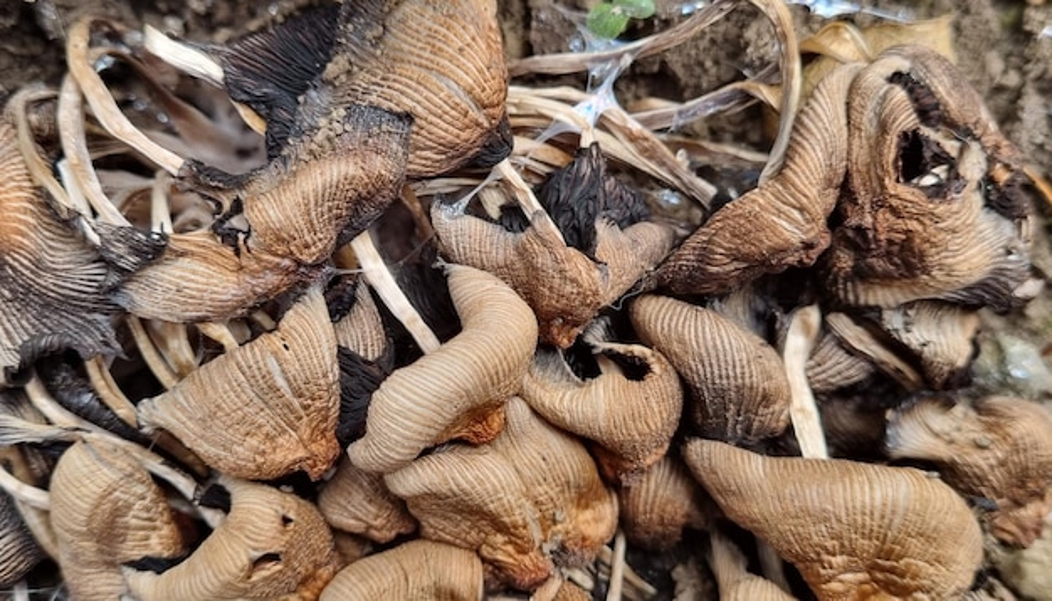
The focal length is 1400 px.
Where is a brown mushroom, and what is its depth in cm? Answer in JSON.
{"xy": [928, 193], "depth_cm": 19.0}
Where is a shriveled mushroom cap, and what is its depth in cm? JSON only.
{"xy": [553, 264], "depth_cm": 19.0}
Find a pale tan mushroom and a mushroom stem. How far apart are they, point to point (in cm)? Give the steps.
Pale tan mushroom: at (513, 499), depth ≈ 19.0 cm
Mushroom stem: at (108, 101), depth ≈ 19.3 cm
Gap in the image plane ≈ 7.8 cm
Depth gap = 19.3 − 19.0 = 0.3 cm
Straight-line distance = √(gap in the image plane² + depth gap²) = √(7.8² + 0.3²) = 7.8 cm
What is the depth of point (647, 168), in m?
0.211
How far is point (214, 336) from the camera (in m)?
0.189
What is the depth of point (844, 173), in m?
0.193
